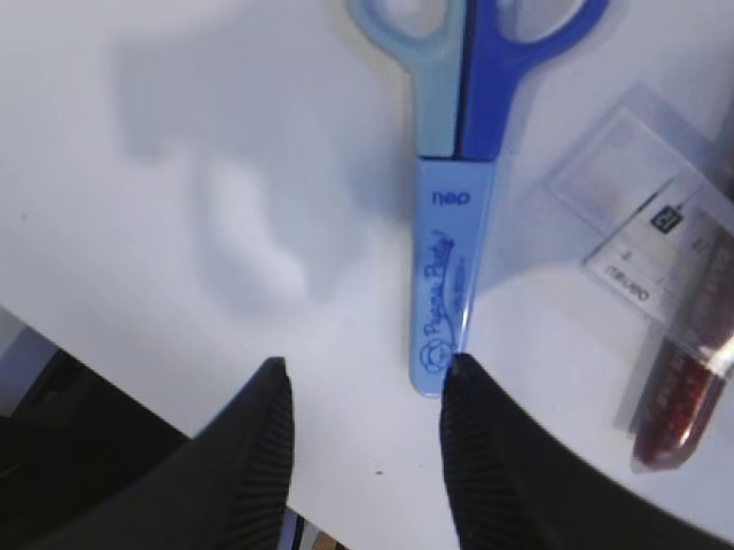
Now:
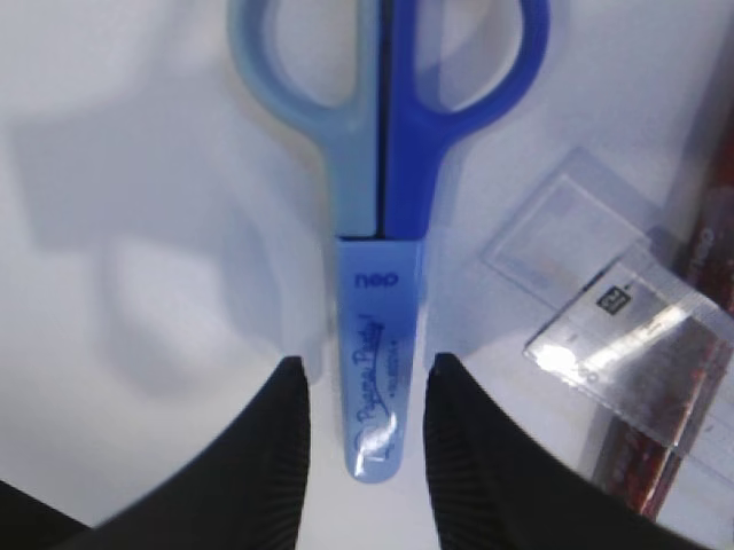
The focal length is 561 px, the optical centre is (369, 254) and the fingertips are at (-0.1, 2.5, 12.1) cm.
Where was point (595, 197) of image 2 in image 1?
[652, 130]
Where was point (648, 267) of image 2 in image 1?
[700, 188]
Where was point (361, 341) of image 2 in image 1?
[432, 257]
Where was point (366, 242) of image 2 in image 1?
[444, 162]
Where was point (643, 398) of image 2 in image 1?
[691, 318]
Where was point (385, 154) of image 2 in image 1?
[467, 80]
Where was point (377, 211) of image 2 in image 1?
[456, 133]
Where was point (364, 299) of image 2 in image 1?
[438, 216]
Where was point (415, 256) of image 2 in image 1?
[487, 178]
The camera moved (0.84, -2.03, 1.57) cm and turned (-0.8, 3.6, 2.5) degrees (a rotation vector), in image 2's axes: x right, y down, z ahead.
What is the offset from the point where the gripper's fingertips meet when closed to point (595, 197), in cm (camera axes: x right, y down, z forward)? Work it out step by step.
Same point in image 1: (652, 130)
Lens distortion: small
With the camera's turn undone = (652, 130) rotated by (0.8, -3.6, -2.5) degrees = (604, 114)
Disparity in y = 114 - 197 = -83 px
Pixels from centre = 114 - 254 = -140 px
Depth = (focal length * move down - pixels from centre * move ahead) / disparity = (561 * (-2.03) - (-140) * 1.57) / (-83) = (-1138.83 - (-219.8)) / (-83) = -919.03 / (-83) = 11.1 cm
Right of the camera = (x - centre x) * depth / focal length = (595 - 369) * 11.1 / 561 = 4.5 cm
Down from the camera = (y - centre y) * depth / focal length = (197 - 254) * 11.1 / 561 = -1.1 cm
From the fingertips = (right, down, depth) - fingertips = (4.5, -1.1, 11.1) - (-0.1, 2.5, 12.1) = (4.6, -3.6, -1.0) cm
Is that point where the fingertips would close? no
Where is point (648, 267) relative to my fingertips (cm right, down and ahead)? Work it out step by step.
Same point in image 1: (700, 188)
Lens distortion: small
With the camera's turn undone = (700, 188) rotated by (0.8, -3.6, -2.5) degrees = (651, 169)
Disparity in y = 169 - 267 = -98 px
Pixels from centre = 169 - 254 = -85 px
Depth = (focal length * move down - pixels from centre * move ahead) / disparity = (561 * (-2.03) - (-85) * 1.57) / (-98) = (-1138.83 - (-133.45)) / (-98) = -1005.38 / (-98) = 10.3 cm
Right of the camera = (x - centre x) * depth / focal length = (648 - 369) * 10.3 / 561 = 5.1 cm
Down from the camera = (y - centre y) * depth / focal length = (267 - 254) * 10.3 / 561 = 0.2 cm
From the fingertips = (right, down, depth) - fingertips = (5.1, 0.2, 10.3) - (-0.1, 2.5, 12.1) = (5.2, -2.3, -1.8) cm
Is that point where the fingertips would close? no
